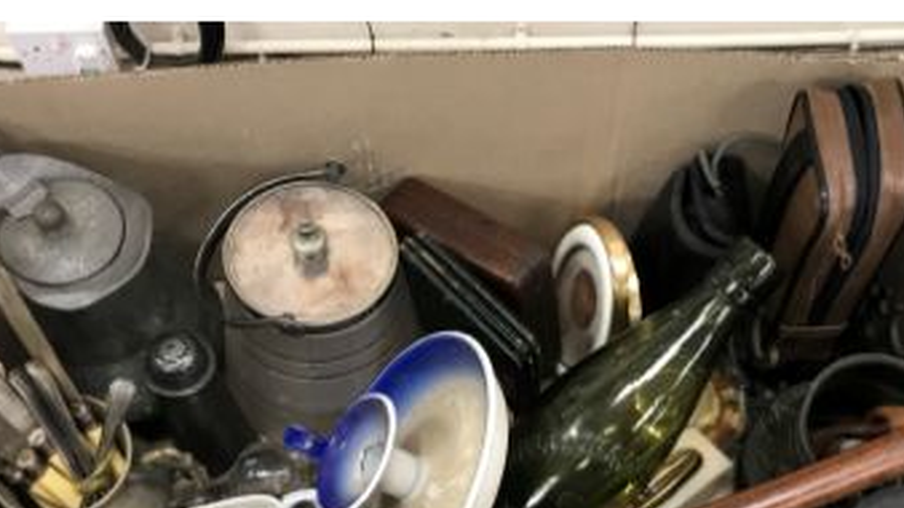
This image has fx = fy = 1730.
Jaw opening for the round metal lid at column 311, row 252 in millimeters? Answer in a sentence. The round metal lid at column 311, row 252 is roughly 111 mm across.
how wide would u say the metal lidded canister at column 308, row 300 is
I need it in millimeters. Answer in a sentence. The metal lidded canister at column 308, row 300 has a width of 155 mm.
